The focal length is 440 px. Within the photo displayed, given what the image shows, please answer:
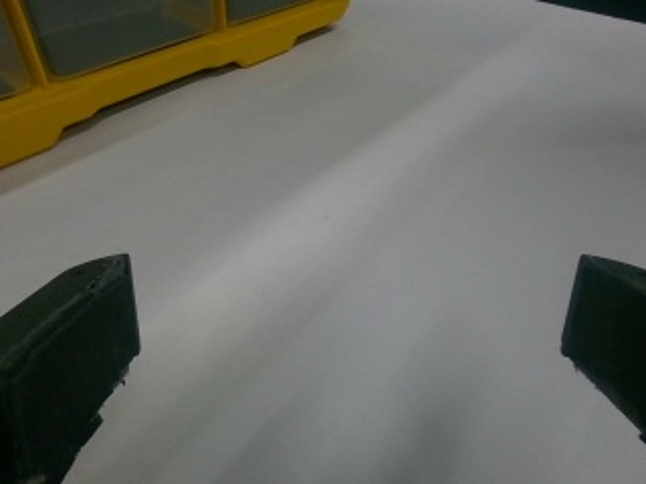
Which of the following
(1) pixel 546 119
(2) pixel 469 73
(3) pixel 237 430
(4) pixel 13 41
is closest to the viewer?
(3) pixel 237 430

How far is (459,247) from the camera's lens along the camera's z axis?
20.2cm

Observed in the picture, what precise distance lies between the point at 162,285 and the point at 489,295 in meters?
0.133

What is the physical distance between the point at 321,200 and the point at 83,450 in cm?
14.0

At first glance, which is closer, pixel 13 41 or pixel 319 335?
pixel 319 335

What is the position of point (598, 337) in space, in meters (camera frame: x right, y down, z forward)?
(0.043, 0.015, 0.069)

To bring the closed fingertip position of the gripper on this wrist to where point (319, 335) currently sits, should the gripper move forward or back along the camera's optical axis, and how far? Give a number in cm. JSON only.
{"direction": "forward", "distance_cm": 4.9}

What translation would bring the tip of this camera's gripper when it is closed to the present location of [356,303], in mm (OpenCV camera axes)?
(7, 17, 61)

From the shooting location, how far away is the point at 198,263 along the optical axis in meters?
0.182

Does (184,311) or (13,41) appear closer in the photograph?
(184,311)

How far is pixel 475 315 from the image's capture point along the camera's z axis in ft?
0.576

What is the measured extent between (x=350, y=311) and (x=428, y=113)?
17.1 centimetres

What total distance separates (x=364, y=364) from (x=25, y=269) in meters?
0.139

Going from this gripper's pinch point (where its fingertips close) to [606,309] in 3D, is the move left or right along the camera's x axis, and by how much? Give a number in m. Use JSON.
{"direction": "right", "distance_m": 0.037}

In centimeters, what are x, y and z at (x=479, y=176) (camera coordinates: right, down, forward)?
(8.5, -3.6, 24.2)

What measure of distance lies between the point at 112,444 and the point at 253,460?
0.043m

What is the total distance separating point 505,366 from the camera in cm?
16.0

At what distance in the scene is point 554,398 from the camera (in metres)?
0.153

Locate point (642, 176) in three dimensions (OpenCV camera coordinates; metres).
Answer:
(0.185, -0.038, 0.257)

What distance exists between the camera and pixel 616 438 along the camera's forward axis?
145 millimetres

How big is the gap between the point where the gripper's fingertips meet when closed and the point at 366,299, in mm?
65

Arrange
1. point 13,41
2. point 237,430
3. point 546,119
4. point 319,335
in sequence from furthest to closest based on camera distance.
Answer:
point 546,119 > point 13,41 > point 319,335 > point 237,430

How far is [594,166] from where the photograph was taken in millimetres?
260

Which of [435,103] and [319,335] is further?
[435,103]

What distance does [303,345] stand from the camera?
0.159 meters

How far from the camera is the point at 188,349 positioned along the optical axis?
0.503 ft

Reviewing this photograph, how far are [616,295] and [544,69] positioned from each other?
35.0cm
